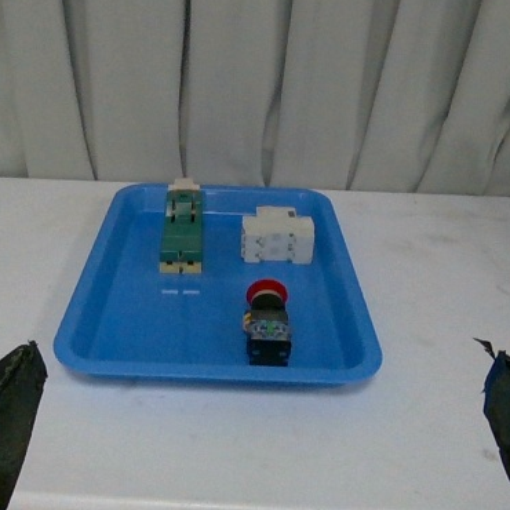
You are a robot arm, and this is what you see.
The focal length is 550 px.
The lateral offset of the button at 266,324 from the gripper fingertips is four centimetres right.
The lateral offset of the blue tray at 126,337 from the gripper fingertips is eight centimetres left.
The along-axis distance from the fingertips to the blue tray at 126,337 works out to thirty centimetres.
